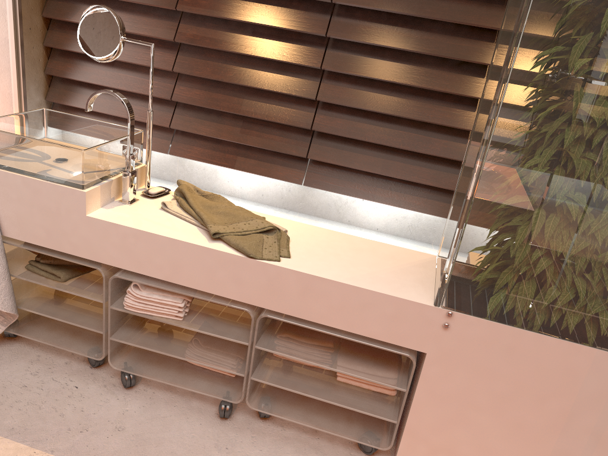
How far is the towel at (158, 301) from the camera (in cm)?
177.0
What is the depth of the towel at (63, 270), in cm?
188.2
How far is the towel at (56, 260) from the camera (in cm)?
192.2
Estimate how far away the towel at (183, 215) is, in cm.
173.5
